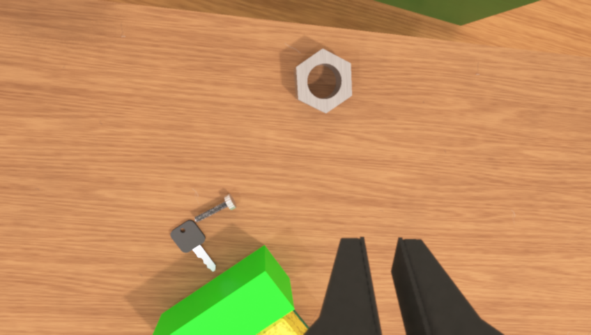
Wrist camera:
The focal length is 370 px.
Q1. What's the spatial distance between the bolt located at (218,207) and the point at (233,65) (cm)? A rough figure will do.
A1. 11 centimetres

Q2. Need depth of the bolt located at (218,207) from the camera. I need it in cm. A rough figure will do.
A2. 29 centimetres

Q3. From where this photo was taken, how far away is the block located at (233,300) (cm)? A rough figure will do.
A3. 26 centimetres

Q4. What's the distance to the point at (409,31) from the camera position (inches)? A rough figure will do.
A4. 46 inches

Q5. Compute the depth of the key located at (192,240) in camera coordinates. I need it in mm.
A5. 296 millimetres

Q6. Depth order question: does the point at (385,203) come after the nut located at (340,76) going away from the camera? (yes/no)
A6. yes

